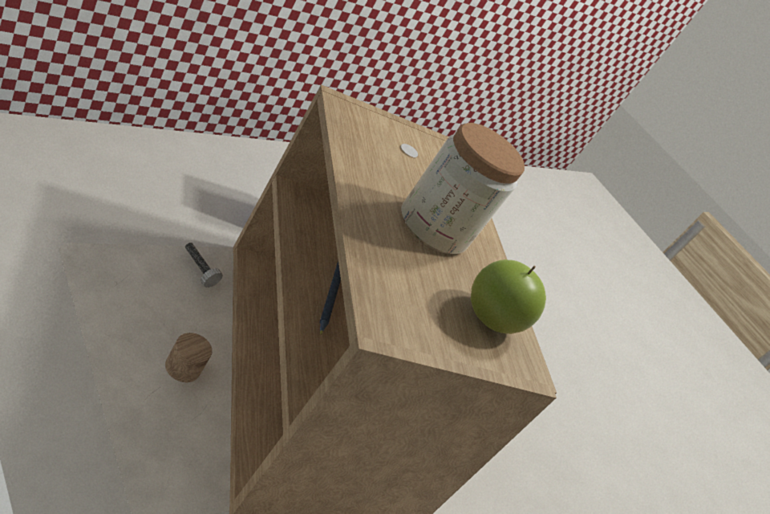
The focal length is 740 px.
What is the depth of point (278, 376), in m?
0.93
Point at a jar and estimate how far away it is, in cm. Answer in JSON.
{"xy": [462, 189], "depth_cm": 72.6}
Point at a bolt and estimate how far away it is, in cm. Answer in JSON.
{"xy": [208, 272], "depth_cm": 97.5}
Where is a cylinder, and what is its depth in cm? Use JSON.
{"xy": [188, 357], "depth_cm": 84.2}
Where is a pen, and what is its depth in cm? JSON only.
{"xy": [330, 299], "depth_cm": 84.2}
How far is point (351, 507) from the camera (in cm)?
79.1
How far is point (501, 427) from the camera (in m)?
0.72
